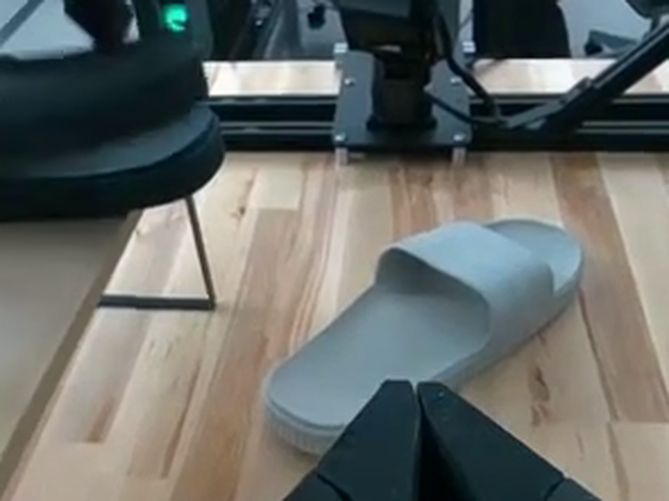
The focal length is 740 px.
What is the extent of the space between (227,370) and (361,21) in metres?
0.314

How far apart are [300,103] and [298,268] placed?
0.232 m

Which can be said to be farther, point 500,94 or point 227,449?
point 500,94

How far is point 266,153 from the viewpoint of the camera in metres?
0.721

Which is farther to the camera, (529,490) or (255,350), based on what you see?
(255,350)

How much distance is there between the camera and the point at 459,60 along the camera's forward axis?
0.702 meters

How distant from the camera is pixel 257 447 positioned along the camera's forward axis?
45.8 centimetres

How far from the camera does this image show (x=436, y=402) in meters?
0.096

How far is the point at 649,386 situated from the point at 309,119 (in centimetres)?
41.8

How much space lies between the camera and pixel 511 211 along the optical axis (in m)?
0.628

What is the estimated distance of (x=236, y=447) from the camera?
0.459m

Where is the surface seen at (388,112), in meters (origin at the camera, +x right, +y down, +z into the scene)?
(0.051, -0.128, 0.692)

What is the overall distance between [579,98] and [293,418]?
41.3 centimetres

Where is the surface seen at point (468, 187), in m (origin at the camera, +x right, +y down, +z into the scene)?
(0.120, -0.056, 0.658)

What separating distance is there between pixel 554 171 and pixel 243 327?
1.060 ft

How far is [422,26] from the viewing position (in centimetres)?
63.0

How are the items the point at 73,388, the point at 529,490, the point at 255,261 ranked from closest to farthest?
1. the point at 529,490
2. the point at 73,388
3. the point at 255,261

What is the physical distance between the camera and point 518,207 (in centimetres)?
63.0

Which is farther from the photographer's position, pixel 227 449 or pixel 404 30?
pixel 404 30

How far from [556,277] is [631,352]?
0.237 ft

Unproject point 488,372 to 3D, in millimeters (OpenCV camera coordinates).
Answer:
(105, 83, 493)

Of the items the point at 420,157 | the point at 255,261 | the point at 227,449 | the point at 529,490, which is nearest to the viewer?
the point at 529,490

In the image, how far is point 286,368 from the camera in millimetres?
466
